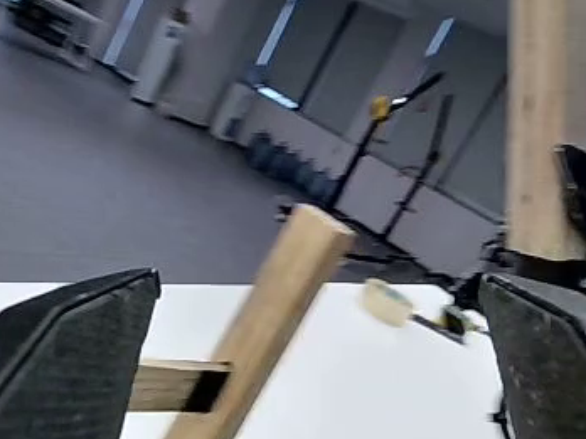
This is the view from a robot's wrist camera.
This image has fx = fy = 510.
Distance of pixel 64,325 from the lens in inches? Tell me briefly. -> I'd say 2.8 inches.
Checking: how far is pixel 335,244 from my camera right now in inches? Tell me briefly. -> Around 9.1 inches.
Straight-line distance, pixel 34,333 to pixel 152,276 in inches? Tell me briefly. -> Roughly 1.4 inches.
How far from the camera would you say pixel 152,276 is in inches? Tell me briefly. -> It's roughly 4.0 inches from the lens.
